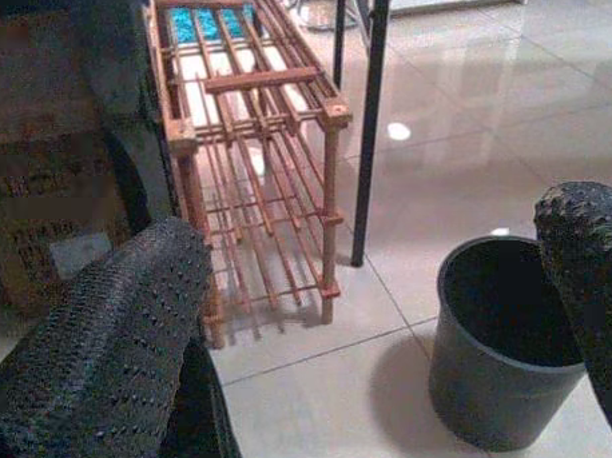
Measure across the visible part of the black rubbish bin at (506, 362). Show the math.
Real size ≈ 32.5 cm
Endpoints: (499, 451), (518, 238)
Size in pixels = √((518 − 499)² + (451 − 238)²) = 214 px
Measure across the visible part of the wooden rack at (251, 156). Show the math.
Real size ≈ 22.7 cm
Endpoints: (173, 171), (337, 140)
Size in pixels = √((337 − 173)² + (171 − 140)²) = 167 px
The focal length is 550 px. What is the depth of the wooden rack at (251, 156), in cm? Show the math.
Distance = focal length × real size ÷ size in pixels = 550 × 22.7 ÷ 167 = 74.8 cm
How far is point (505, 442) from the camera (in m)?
0.818
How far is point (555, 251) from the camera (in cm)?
9.9
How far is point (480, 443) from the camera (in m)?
0.834
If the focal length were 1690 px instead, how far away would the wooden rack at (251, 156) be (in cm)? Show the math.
Distance = focal length × real size ÷ size in pixels = 1690 × 22.7 ÷ 167 = 229.7 cm
